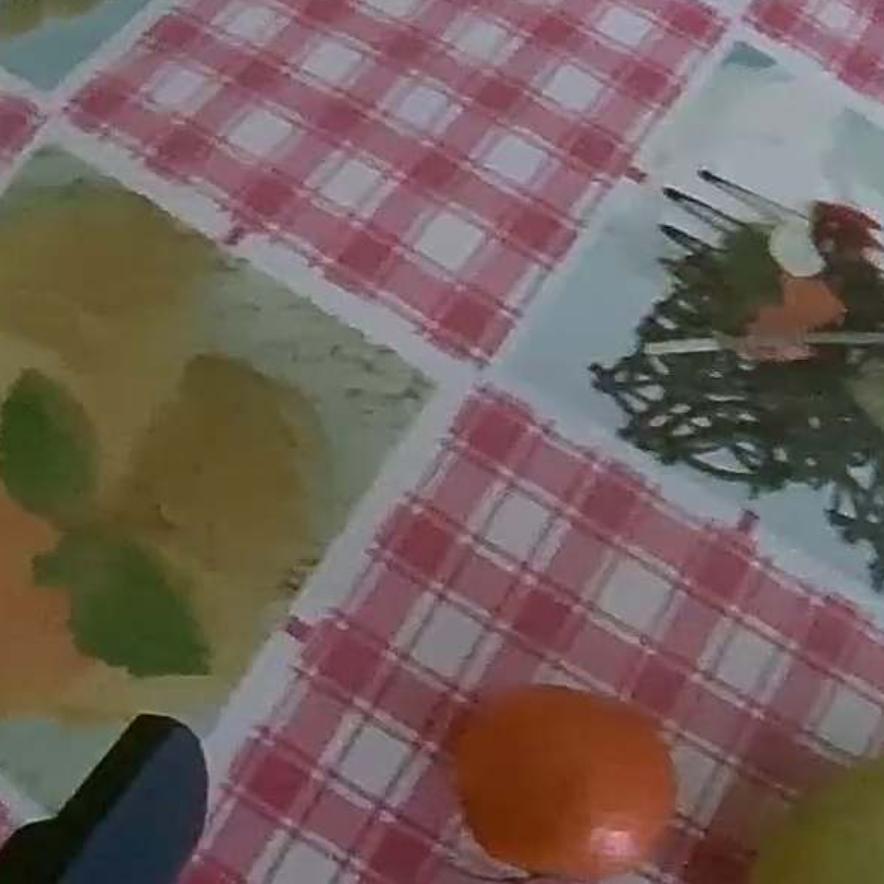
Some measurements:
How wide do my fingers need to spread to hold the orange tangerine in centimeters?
3.7

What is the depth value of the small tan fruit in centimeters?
14.0

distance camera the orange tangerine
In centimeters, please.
13.8

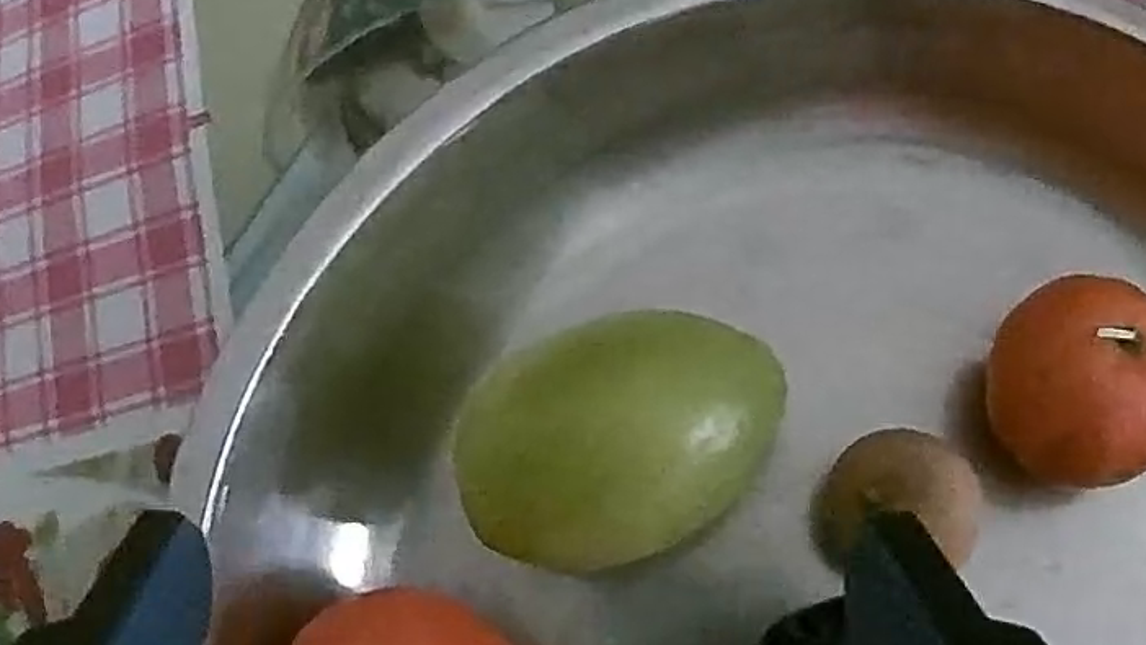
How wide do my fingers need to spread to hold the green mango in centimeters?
3.8

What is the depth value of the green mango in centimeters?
14.4

